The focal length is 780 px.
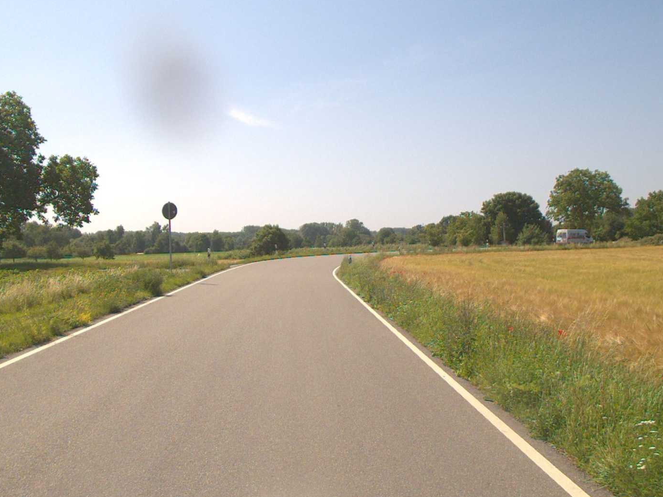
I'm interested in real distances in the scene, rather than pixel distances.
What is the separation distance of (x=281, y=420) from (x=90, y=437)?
1.62m

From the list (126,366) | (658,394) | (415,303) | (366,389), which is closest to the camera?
(658,394)

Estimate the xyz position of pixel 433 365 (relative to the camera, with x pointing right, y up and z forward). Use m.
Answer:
(1.31, -1.42, 9.97)

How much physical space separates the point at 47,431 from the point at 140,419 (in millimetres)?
783

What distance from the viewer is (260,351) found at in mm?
11011

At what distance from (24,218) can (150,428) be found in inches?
2252

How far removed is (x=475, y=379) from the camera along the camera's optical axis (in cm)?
906

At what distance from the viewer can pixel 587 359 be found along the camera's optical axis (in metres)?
7.97

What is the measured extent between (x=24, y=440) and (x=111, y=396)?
1.74m

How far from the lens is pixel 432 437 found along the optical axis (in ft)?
20.6

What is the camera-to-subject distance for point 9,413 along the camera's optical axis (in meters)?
6.96

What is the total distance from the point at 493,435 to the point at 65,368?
17.7 feet

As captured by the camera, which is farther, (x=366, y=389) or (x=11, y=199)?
(x=11, y=199)

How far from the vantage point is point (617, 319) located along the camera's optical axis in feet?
38.3

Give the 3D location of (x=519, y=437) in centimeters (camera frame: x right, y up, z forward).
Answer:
(152, -146, 633)

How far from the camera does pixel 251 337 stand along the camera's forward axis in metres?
12.6

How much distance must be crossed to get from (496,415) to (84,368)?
503 cm

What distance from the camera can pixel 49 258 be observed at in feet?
176

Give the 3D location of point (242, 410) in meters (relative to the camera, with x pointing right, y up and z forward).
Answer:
(-0.81, -1.42, 7.09)

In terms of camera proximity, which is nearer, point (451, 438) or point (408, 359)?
point (451, 438)

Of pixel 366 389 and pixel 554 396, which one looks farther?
pixel 366 389

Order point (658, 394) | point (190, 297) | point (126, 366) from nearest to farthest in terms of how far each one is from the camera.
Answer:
point (658, 394)
point (126, 366)
point (190, 297)

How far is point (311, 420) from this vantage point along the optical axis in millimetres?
6822
